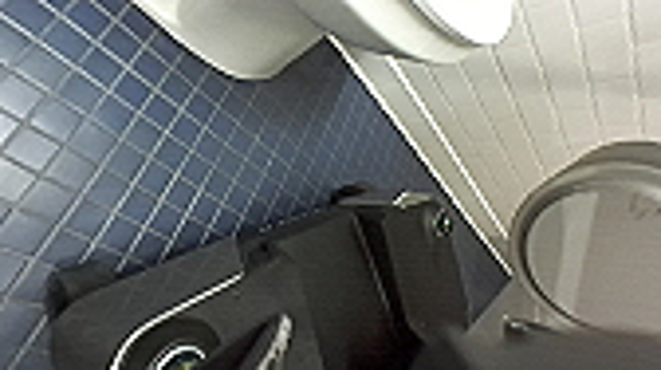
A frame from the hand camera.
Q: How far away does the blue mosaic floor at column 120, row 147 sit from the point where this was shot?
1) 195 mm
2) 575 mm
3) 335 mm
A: 2
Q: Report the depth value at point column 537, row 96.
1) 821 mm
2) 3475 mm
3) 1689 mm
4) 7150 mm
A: 1
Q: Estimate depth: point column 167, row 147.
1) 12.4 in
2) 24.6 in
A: 2
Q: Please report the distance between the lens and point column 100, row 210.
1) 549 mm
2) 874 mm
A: 1
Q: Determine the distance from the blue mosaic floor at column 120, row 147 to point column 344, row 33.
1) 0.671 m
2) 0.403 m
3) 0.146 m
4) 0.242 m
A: 2
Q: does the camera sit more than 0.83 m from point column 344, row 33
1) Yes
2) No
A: 2
